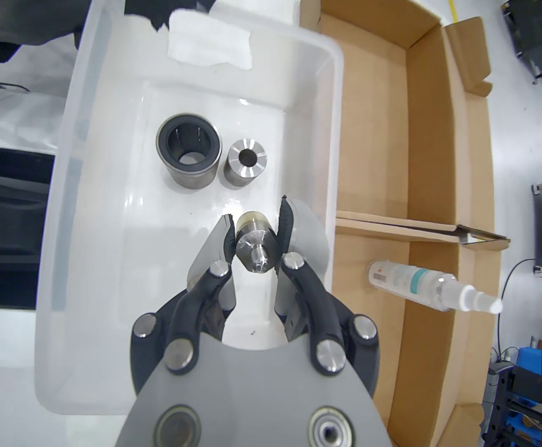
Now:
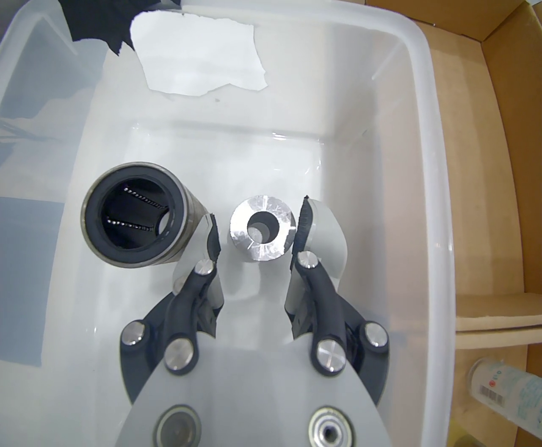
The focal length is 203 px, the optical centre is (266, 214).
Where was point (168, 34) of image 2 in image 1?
[195, 26]
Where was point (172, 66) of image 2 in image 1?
[190, 44]
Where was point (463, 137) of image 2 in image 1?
[377, 119]
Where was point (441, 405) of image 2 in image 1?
[332, 233]
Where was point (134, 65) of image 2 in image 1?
[163, 39]
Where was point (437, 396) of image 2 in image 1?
[330, 229]
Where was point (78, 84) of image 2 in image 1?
[117, 45]
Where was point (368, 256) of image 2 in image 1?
[305, 178]
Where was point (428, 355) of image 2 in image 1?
[327, 210]
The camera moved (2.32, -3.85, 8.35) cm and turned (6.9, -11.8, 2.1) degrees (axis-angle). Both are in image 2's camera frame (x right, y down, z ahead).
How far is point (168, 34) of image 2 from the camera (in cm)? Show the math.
Match in image 1: (195, 26)
Lens distortion: too large to triangulate
Estimated depth ≈ 10.1 cm
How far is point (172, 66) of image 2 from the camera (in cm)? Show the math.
Match in image 1: (190, 44)
Lens distortion: too large to triangulate
Estimated depth ≈ 12.0 cm
